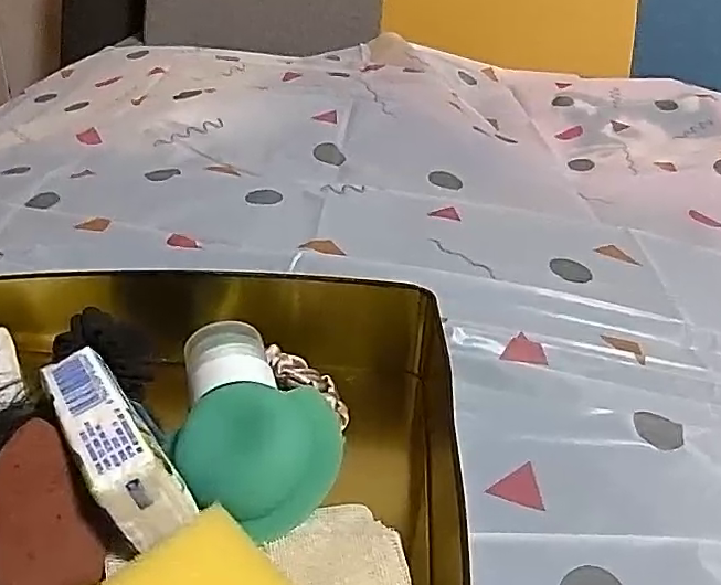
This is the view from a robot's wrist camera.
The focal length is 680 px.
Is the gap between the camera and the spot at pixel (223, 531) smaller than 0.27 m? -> Yes
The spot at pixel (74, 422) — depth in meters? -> About 0.210 m
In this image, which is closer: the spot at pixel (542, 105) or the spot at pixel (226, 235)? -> The spot at pixel (226, 235)
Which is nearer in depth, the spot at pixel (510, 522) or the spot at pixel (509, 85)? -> The spot at pixel (510, 522)
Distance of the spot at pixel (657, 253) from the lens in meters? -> About 0.497 m
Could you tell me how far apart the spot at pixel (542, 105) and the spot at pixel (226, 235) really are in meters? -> About 0.566 m
